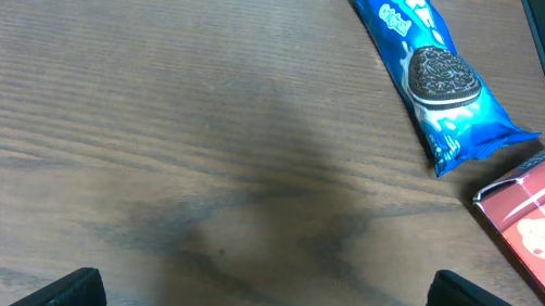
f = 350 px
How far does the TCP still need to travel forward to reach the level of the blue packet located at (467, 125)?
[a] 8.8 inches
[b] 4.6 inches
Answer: b
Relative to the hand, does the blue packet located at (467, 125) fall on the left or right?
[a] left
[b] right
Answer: b
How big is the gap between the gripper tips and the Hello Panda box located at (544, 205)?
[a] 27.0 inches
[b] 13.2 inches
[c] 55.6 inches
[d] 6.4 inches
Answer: d
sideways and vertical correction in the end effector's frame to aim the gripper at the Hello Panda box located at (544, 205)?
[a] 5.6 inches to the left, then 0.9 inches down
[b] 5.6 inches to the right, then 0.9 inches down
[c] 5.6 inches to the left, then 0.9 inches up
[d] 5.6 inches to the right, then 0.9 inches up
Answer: b
